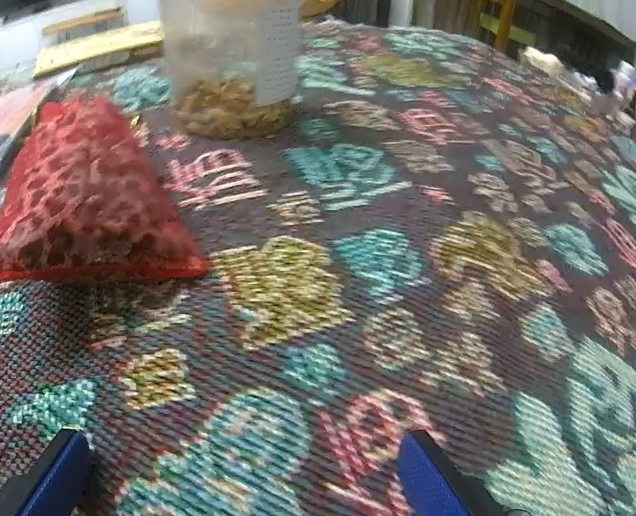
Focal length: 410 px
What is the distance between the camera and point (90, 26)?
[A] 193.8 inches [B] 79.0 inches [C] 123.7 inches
[B] 79.0 inches

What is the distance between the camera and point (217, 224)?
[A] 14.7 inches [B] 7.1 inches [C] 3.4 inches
[B] 7.1 inches

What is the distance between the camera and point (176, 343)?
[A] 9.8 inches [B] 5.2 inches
[B] 5.2 inches

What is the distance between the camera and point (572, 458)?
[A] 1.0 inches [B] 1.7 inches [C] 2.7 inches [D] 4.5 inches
[D] 4.5 inches

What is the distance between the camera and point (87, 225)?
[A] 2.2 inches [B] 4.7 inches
[B] 4.7 inches

